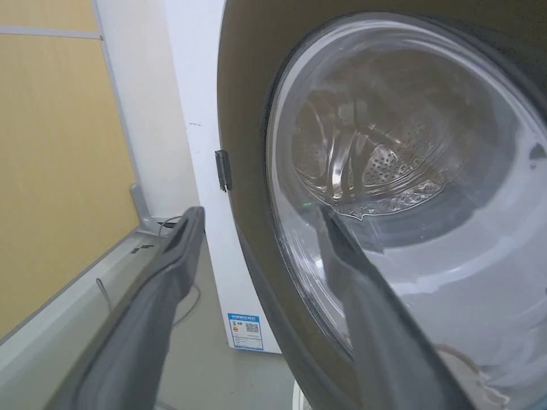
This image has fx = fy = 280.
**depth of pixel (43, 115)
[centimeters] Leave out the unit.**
71.1

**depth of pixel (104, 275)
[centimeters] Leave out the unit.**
97.7

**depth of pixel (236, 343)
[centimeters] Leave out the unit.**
62.8

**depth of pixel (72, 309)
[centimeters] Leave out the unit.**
84.2

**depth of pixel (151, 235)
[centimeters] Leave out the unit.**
115.2

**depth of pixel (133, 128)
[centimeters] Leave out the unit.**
101.2

